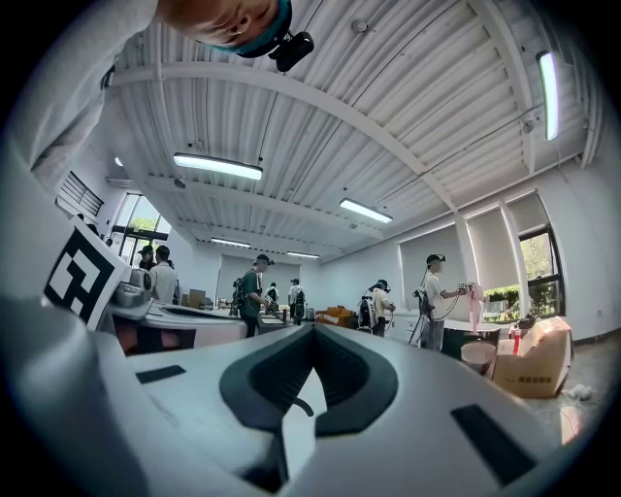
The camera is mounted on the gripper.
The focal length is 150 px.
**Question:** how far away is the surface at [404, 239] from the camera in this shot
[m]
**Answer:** 3.54

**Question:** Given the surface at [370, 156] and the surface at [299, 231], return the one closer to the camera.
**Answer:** surface at [370, 156]

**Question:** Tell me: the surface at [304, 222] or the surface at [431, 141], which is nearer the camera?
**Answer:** surface at [431, 141]

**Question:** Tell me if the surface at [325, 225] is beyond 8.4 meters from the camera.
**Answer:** no

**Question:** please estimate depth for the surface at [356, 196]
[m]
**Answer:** 2.58

